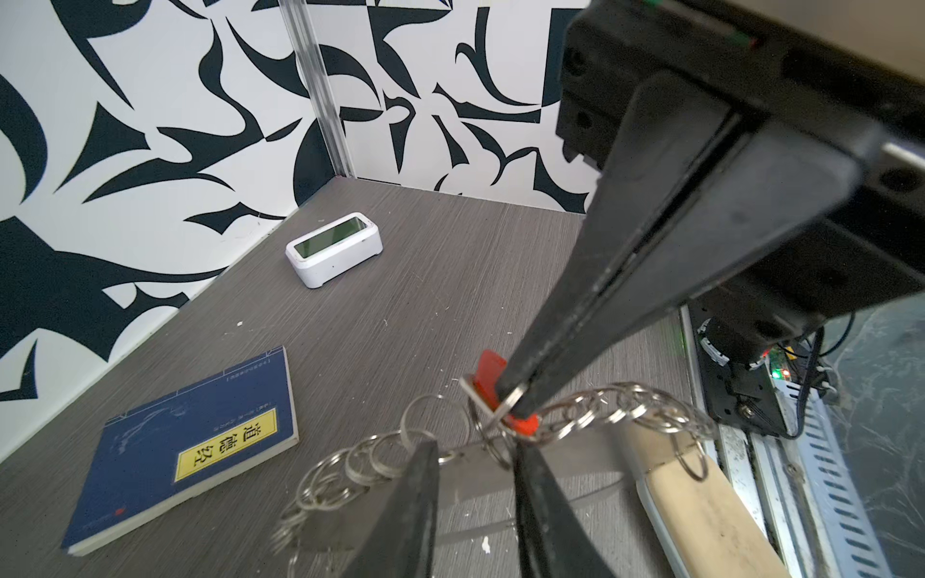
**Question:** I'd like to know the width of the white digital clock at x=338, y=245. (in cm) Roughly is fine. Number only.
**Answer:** 8

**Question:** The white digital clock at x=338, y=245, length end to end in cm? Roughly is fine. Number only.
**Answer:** 13

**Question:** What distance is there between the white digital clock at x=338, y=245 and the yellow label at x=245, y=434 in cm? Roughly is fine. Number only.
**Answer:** 26

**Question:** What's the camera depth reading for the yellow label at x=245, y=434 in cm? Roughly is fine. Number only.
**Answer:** 34

